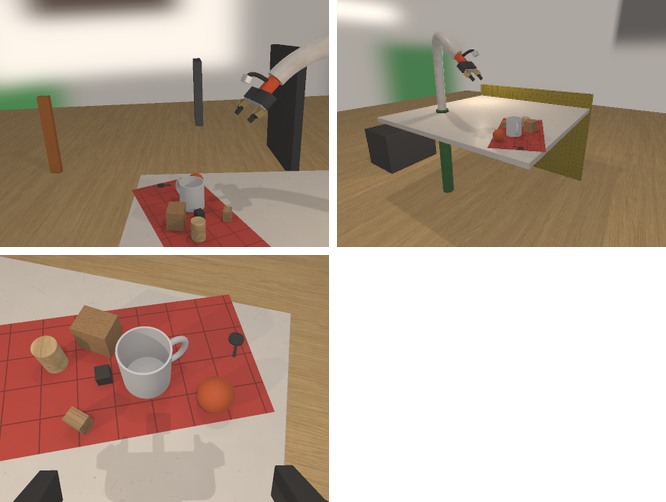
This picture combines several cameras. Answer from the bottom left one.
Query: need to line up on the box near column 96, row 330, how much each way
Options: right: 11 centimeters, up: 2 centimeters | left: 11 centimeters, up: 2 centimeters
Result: left: 11 centimeters, up: 2 centimeters
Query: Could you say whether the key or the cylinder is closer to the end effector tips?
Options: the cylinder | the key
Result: the cylinder
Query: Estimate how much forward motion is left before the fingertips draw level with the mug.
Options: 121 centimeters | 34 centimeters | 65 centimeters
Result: 34 centimeters
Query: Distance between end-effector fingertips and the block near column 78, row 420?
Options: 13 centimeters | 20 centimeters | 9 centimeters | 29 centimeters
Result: 29 centimeters
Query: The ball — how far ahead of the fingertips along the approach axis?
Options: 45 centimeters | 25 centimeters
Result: 25 centimeters
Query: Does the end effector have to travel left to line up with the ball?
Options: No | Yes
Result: No
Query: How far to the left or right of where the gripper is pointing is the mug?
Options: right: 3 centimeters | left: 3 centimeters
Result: left: 3 centimeters
